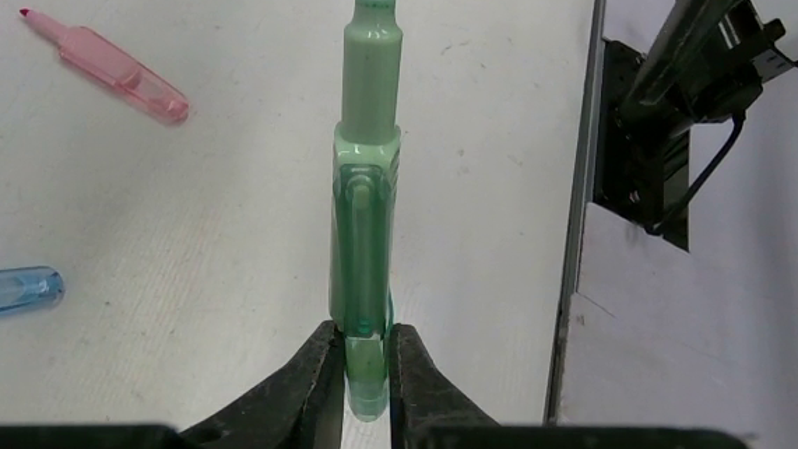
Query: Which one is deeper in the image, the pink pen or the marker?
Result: pink pen
